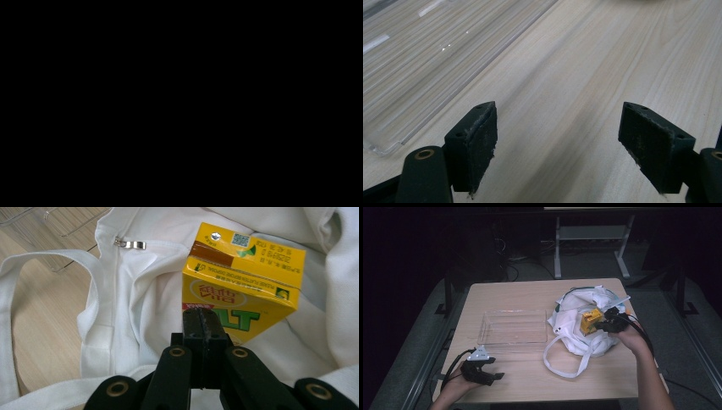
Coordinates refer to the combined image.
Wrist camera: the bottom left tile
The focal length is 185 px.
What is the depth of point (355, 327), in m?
0.123
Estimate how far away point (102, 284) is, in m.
0.179
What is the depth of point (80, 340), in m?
0.198
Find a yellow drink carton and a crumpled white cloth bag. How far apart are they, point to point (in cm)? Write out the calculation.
Yellow drink carton: at (246, 287), depth: about 9.9 cm
Crumpled white cloth bag: at (139, 304), depth: about 17.9 cm
Offset in the image plane: about 7.4 cm
Depth offset = 17.9 - 9.9 = 8.0 cm
Straight-line distance = sqrt(offset in the image plane^2 + depth offset^2) = sqrt(7.4^2 + 8.0^2) = 10.9 cm
